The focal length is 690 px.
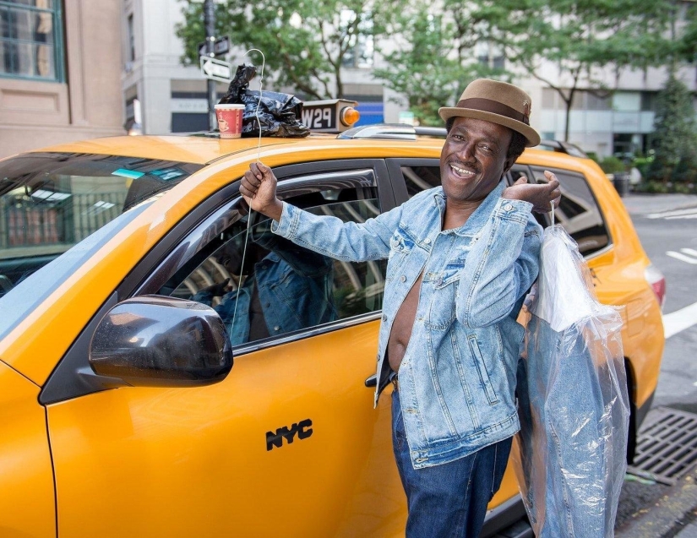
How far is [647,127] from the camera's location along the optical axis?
39.7 metres

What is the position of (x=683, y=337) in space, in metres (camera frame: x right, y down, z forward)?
(3.33, 0.68, 6.87)

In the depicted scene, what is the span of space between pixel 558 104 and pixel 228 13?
2511cm

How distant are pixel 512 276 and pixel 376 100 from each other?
29.3 metres

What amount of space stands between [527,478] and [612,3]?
72.9 ft

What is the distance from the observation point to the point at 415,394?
6.58ft

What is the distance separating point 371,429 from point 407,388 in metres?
0.27

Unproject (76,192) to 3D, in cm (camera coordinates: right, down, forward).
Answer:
(-86, -24, 219)

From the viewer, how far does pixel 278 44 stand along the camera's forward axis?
16.6 meters

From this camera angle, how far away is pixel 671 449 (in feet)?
14.2

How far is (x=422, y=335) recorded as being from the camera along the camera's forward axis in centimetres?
199

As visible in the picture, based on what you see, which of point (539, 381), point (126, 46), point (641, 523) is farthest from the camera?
point (126, 46)

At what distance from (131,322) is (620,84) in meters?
41.6

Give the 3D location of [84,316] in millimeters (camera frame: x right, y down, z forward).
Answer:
(-629, 113, 1646)

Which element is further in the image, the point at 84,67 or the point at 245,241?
the point at 84,67

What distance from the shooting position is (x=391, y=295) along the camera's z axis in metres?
2.13

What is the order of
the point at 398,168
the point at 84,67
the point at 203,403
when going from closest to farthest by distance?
the point at 203,403 < the point at 398,168 < the point at 84,67

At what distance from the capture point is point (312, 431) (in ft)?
6.62

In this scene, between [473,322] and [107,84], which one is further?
[107,84]

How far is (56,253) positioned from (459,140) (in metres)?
1.24

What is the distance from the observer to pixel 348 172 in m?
2.42

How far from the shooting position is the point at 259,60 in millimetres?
16703

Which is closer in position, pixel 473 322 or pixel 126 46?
pixel 473 322
